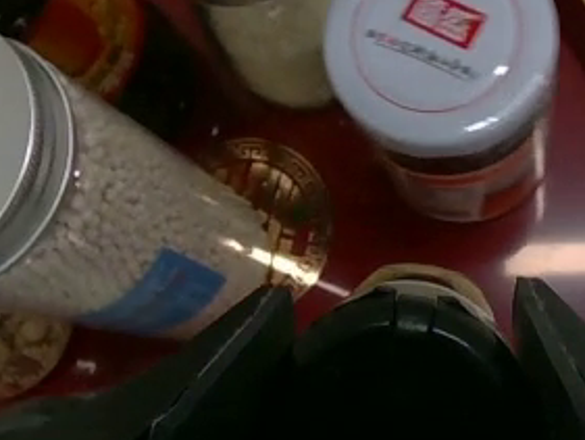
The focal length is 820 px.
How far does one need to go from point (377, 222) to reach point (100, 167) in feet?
0.43

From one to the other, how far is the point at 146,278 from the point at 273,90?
10.4 centimetres

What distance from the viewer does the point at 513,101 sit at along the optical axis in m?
0.20

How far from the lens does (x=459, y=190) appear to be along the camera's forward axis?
24.5cm

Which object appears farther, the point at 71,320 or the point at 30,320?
the point at 30,320

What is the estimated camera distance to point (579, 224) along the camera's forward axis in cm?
27.9

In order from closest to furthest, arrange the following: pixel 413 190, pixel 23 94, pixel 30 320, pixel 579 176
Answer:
1. pixel 23 94
2. pixel 413 190
3. pixel 579 176
4. pixel 30 320

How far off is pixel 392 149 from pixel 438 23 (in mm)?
35

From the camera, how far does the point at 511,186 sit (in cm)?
25.6

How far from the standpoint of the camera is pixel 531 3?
0.670 ft

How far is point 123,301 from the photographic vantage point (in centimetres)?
22.8

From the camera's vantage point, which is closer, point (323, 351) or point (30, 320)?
point (323, 351)

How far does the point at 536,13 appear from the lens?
203 mm

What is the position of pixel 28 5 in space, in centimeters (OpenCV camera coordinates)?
(-7.1, -5.9, 23.6)

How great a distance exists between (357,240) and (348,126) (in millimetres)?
45

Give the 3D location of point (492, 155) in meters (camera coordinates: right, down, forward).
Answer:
(0.054, -0.018, 0.217)

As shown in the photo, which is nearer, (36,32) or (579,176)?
(36,32)

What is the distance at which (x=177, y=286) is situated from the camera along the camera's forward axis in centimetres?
24.5

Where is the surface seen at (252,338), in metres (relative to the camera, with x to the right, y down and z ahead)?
(-0.005, 0.016, 0.117)

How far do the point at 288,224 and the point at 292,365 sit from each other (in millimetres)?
195

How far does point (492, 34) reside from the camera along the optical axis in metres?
0.20

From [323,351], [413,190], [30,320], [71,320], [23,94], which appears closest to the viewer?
[323,351]

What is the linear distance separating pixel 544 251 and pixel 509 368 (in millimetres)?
180
